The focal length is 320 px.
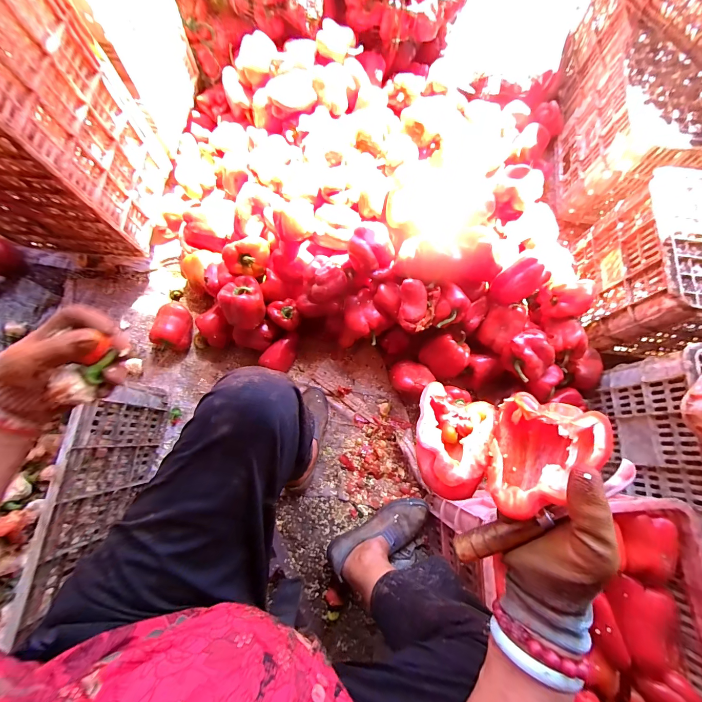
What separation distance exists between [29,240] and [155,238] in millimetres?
260

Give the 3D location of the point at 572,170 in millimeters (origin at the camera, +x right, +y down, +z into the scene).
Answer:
(670, -546, 953)

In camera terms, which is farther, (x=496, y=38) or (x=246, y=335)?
(x=496, y=38)

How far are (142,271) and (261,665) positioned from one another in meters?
0.925

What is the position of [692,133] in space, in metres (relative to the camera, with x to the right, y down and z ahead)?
(0.783, -0.498, 0.723)

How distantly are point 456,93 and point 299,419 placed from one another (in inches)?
46.30

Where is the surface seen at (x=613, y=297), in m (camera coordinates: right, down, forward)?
(0.636, -0.129, 0.765)

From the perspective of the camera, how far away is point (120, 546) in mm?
324

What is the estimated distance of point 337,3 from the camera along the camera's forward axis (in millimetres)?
914

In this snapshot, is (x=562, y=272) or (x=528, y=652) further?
(x=562, y=272)

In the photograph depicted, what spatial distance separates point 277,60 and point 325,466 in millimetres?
1070

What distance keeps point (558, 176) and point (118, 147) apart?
1.226 meters

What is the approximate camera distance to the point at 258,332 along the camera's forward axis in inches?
29.70

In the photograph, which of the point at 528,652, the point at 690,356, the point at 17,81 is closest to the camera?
the point at 528,652

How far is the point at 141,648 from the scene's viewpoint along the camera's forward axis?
24.8 cm

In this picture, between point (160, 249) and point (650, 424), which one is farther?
point (160, 249)

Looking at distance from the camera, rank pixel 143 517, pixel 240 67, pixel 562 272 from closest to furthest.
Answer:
1. pixel 143 517
2. pixel 562 272
3. pixel 240 67

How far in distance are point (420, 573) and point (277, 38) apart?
1.387 m

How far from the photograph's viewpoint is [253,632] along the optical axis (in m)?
0.264

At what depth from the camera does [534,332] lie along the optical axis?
2.311 ft

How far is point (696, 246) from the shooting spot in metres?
0.642

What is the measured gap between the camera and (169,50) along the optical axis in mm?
827

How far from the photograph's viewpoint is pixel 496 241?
0.793m
